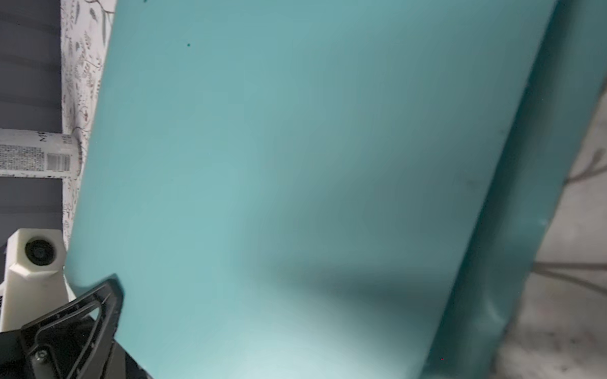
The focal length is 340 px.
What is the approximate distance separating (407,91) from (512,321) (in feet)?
0.214

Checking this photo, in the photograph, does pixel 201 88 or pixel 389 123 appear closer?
pixel 389 123

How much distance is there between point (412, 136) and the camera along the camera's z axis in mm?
102

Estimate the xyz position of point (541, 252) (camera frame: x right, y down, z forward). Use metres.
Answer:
(0.060, 0.016, 0.095)

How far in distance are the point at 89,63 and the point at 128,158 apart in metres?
0.291

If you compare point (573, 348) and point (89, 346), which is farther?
point (89, 346)

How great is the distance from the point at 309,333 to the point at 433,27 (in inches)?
3.65

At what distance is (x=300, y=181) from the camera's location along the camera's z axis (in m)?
0.118

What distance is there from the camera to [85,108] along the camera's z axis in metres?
0.416

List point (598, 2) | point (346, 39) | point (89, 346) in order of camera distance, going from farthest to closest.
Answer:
point (89, 346) > point (346, 39) > point (598, 2)

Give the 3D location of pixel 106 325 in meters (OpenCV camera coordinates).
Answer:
(-0.108, 0.069, 0.169)

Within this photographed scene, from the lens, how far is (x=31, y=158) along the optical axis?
0.395 meters

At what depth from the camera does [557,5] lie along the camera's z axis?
0.305ft

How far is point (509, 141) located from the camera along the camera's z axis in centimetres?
9.8

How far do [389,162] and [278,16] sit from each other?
66 mm

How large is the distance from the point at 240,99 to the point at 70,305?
0.154 m

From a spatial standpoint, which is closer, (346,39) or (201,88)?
(346,39)

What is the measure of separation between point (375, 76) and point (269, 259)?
0.066 metres

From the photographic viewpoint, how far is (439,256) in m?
0.098

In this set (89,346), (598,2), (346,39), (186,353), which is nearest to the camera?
(598,2)

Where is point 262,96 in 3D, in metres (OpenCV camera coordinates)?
(-0.016, -0.032, 0.131)

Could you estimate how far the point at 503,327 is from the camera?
0.327ft

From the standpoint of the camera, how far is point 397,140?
10.3cm
